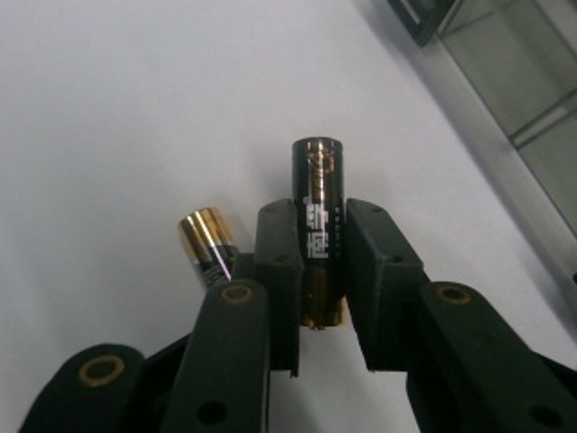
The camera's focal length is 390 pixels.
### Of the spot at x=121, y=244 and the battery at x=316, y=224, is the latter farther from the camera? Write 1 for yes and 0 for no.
0

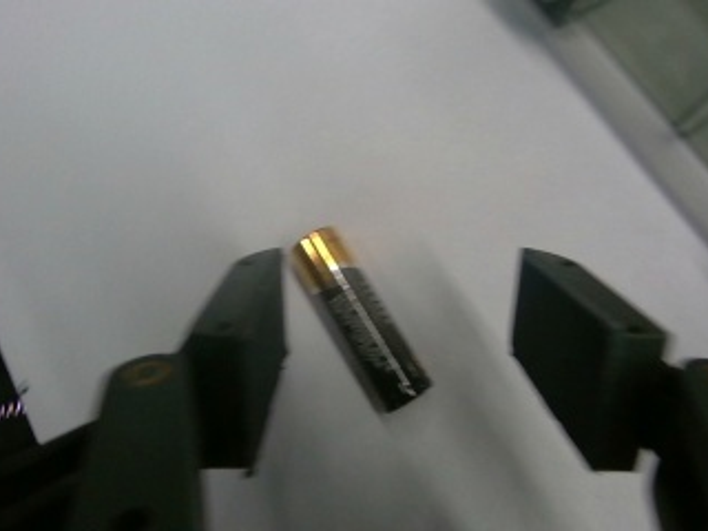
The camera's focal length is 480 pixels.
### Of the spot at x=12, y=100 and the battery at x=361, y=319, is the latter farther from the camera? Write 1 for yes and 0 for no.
0

